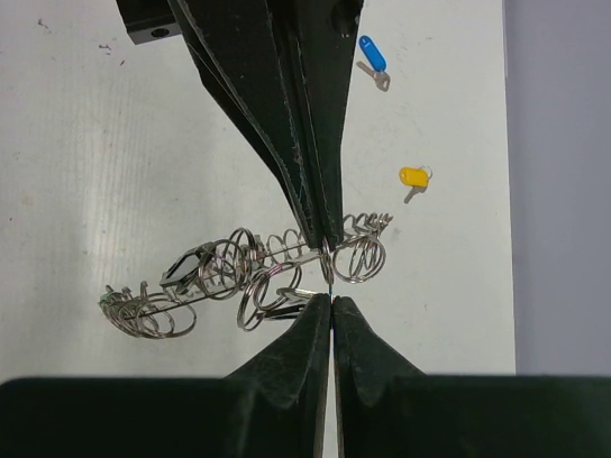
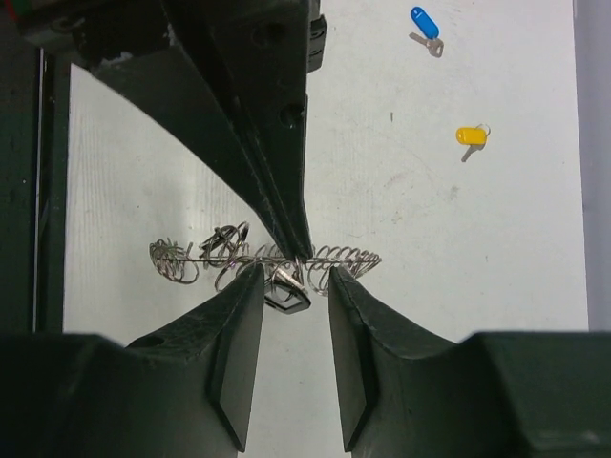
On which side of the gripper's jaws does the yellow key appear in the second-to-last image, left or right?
right
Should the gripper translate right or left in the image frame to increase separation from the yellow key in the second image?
left
